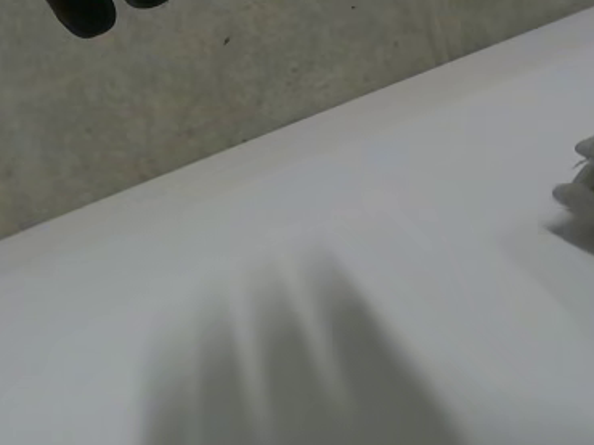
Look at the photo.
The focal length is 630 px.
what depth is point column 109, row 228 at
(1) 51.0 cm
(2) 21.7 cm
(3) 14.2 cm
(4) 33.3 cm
1
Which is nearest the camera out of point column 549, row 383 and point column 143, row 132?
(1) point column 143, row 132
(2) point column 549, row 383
2
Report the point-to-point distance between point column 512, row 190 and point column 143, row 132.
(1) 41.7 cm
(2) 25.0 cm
1
